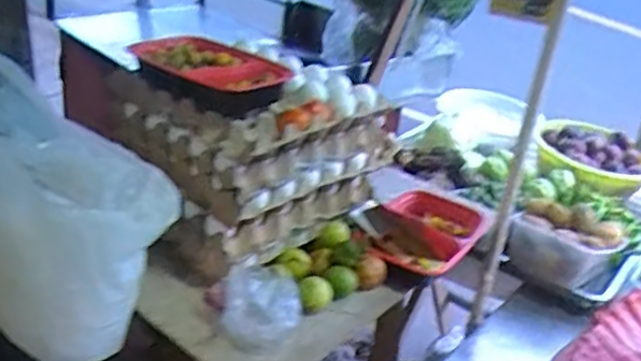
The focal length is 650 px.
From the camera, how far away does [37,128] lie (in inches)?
28.35

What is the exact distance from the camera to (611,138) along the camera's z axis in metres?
1.561

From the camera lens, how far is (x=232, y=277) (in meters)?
0.826

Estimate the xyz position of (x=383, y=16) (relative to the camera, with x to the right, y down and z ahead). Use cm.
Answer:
(14.8, -38.7, 154.2)

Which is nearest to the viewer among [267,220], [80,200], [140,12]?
[80,200]

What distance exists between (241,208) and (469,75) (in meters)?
1.081

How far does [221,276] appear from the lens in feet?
2.782

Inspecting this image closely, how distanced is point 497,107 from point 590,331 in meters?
0.904

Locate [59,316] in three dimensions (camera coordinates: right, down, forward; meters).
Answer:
(-0.289, 0.151, 0.724)

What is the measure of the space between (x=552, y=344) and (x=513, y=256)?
17.7 centimetres

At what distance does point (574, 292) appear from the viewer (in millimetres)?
1136

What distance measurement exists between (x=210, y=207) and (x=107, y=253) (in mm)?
160

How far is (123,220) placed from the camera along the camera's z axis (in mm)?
697

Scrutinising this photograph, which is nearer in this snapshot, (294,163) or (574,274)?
(294,163)

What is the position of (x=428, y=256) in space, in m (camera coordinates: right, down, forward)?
(0.154, 0.108, 0.932)

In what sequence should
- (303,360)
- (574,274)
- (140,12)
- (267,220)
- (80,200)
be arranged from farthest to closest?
(140,12) > (574,274) > (267,220) > (303,360) > (80,200)

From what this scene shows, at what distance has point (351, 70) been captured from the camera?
1473mm

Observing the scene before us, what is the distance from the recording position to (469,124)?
1.800m

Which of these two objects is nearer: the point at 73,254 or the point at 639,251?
the point at 73,254

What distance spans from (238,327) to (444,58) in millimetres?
1078

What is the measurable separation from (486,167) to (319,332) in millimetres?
769

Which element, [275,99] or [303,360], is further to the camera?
[275,99]

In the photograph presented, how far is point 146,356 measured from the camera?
1655 mm
